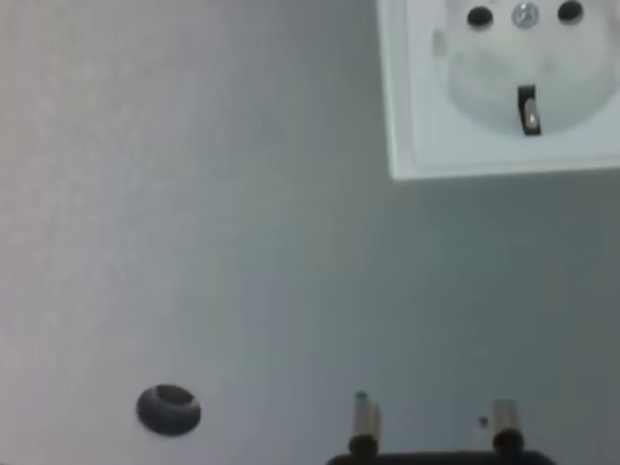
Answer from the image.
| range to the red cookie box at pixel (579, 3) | not in the image |
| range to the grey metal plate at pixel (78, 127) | 30.3 centimeters |
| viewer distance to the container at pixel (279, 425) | not visible |
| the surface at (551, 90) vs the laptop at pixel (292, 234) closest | laptop not found |
